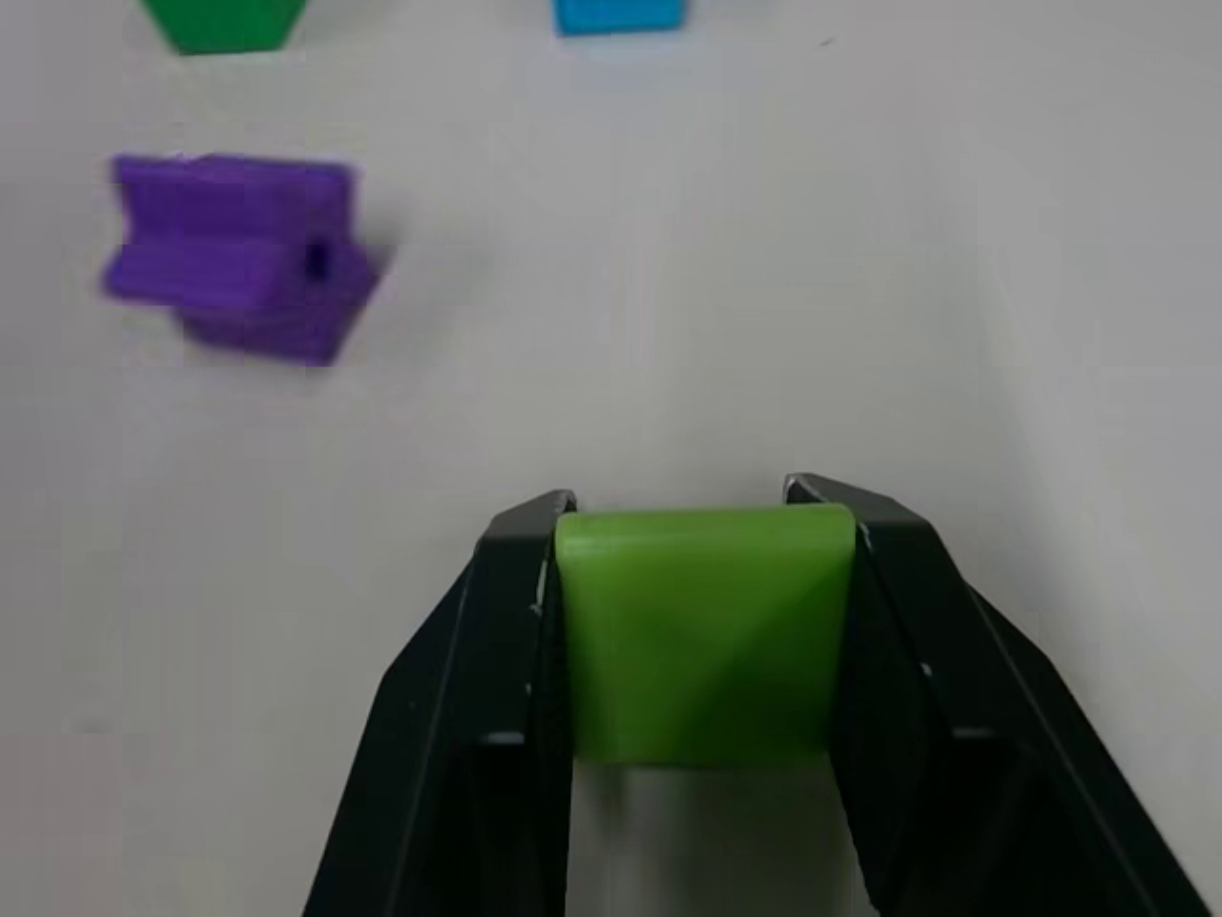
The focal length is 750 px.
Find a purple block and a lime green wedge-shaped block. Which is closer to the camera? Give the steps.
Purple block: pixel (239, 243), depth ≈ 11.7 cm
Lime green wedge-shaped block: pixel (235, 29), depth ≈ 18.9 cm
Comparison: 11.7 < 18.9
Closer: purple block
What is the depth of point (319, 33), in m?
0.20
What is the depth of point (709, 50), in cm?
17.2
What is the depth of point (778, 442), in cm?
11.0
